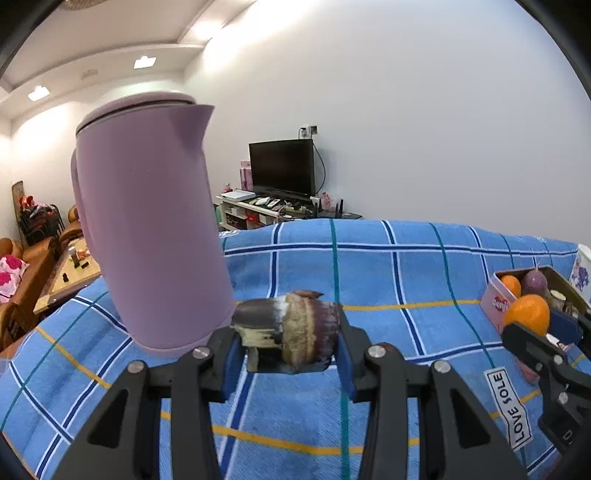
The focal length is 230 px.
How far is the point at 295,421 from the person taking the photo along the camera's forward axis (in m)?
0.127

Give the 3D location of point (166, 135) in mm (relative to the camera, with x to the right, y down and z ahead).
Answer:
(-86, -82, 126)

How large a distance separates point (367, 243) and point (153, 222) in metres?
0.242

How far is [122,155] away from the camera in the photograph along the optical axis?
113mm

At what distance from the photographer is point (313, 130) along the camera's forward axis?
157.5cm

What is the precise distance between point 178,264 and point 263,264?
13.6 centimetres

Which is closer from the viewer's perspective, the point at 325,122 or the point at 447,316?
the point at 447,316

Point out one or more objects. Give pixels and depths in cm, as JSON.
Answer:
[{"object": "tall lilac kettle", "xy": [148, 222], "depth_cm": 14.0}]

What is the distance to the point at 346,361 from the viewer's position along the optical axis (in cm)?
7.7

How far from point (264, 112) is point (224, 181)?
48.53 inches

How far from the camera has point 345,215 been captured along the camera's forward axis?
1.562 m

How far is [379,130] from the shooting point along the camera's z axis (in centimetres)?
121.8

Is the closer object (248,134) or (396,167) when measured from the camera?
(396,167)

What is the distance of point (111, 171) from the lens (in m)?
0.114

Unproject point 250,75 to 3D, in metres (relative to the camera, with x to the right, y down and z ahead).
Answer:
(-0.408, -1.882, 1.827)

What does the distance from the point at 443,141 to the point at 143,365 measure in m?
1.444

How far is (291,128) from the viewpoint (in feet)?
5.705

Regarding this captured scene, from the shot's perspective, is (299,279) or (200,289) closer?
(200,289)
